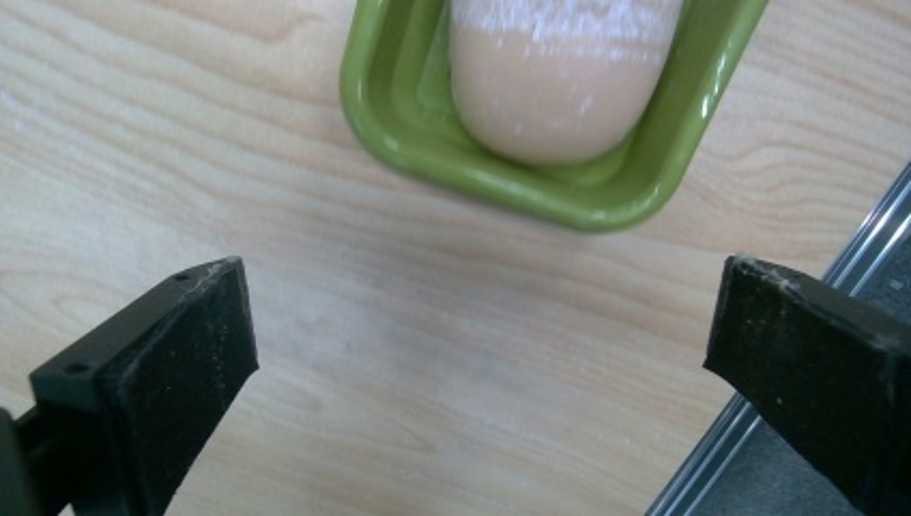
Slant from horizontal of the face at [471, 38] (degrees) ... 37°
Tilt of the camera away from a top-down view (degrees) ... 18°
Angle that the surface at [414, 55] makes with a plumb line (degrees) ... 65°
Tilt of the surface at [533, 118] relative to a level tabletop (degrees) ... 14°
